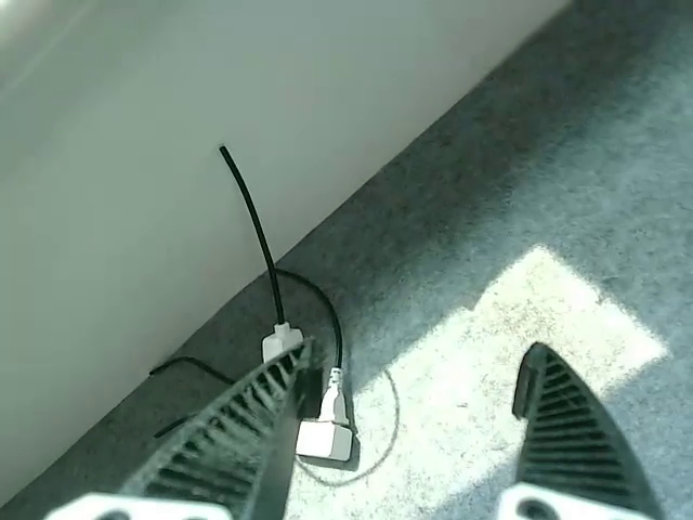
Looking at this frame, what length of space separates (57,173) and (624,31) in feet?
1.309

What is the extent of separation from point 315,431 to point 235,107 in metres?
0.221

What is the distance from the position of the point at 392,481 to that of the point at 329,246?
0.189 m

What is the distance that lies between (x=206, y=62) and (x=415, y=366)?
9.35 inches

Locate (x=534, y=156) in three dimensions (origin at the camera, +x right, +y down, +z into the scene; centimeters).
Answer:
(12.8, -7.6, 35.9)

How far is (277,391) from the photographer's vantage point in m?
0.107

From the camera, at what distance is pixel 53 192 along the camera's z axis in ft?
0.981

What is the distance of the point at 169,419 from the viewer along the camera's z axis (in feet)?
1.407

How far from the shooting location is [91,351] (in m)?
0.404

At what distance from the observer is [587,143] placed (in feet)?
1.126

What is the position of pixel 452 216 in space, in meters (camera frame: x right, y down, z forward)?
(0.071, -0.034, 0.372)

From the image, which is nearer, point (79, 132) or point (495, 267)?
point (79, 132)

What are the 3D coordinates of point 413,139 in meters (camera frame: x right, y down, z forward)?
(0.046, -0.103, 0.413)

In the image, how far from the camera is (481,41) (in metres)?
0.379

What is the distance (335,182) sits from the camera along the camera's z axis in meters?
0.406

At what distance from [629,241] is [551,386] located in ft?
0.798

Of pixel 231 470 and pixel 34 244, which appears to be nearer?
pixel 231 470

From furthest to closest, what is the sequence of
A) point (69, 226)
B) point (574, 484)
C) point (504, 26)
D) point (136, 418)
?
point (136, 418) → point (504, 26) → point (69, 226) → point (574, 484)

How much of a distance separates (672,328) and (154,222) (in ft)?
1.114

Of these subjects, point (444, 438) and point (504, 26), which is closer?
point (444, 438)

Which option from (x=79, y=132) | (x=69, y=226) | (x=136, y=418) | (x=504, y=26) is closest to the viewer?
(x=79, y=132)

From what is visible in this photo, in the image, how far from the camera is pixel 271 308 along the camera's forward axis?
0.420 m

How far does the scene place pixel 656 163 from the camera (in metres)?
0.317
